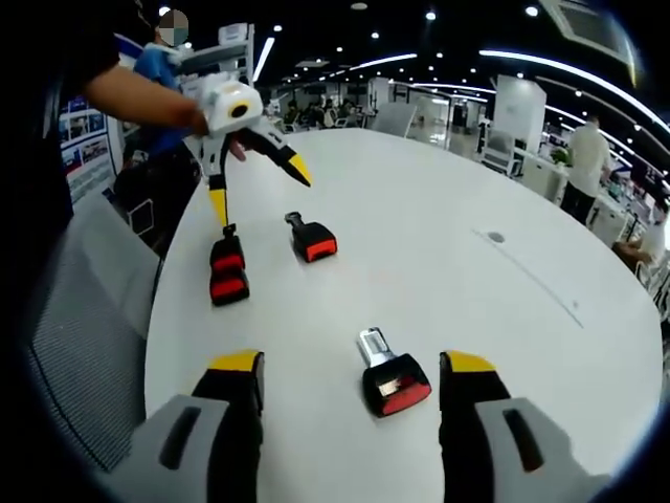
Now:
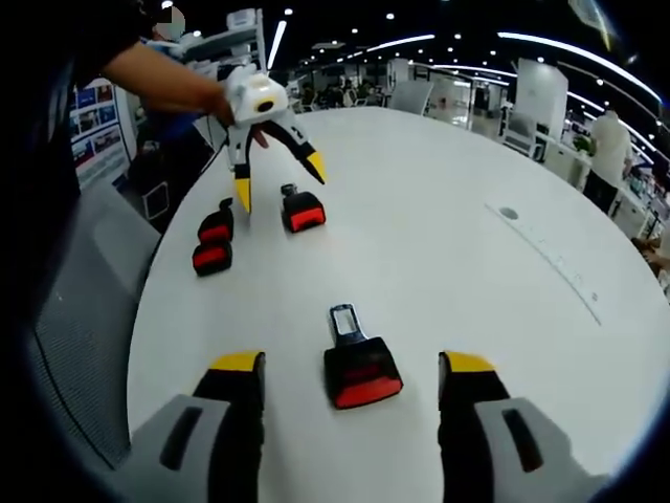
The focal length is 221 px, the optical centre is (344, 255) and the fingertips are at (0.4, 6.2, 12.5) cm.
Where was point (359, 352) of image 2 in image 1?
[393, 367]
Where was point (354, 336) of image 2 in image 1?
[385, 355]
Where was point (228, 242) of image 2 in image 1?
[242, 271]
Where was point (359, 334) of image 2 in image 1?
[389, 353]
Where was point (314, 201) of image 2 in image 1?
[326, 232]
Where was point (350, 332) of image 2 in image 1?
[380, 351]
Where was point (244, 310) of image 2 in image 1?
[272, 338]
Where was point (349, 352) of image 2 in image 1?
[383, 368]
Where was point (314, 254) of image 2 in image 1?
[329, 282]
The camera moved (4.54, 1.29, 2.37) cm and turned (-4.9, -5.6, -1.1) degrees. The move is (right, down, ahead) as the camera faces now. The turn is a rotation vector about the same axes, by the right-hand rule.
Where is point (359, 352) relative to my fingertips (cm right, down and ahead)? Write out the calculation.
Match in image 1: (393, 367)
Lens distortion: too large to triangulate
Depth by eye ≈ 14.3 cm
Right of the camera ≈ 1.1 cm
Down from the camera ≈ 6.7 cm
Offset = (right, down, depth) − fingertips = (1.1, 6.7, 14.3) − (0.4, 6.2, 12.5) = (0.7, 0.5, 1.8) cm
Would closing now pinch that exact spot? no
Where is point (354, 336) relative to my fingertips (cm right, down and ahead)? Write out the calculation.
Match in image 1: (385, 355)
Lens distortion: too large to triangulate
Depth by eye ≈ 16.3 cm
Right of the camera ≈ 0.8 cm
Down from the camera ≈ 6.3 cm
Offset = (right, down, depth) − fingertips = (0.8, 6.3, 16.3) − (0.4, 6.2, 12.5) = (0.4, 0.1, 3.8) cm
Would closing now pinch that exact spot? no
